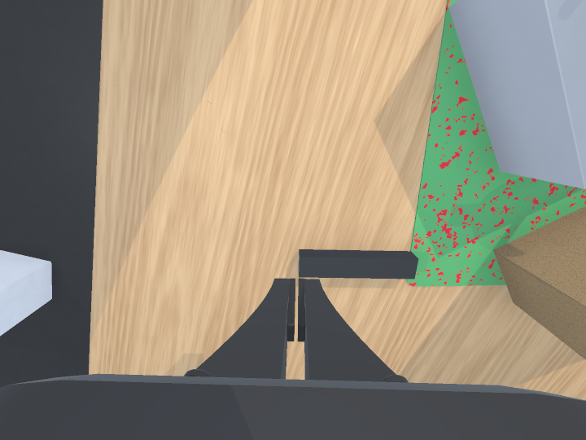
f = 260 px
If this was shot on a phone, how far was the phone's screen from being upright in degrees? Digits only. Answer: 71
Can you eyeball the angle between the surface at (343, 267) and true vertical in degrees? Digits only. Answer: 90
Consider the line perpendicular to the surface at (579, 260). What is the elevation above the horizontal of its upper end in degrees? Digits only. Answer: 0
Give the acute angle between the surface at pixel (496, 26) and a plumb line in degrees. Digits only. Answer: 0
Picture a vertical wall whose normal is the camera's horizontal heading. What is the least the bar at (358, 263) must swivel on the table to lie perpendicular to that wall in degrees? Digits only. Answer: 87
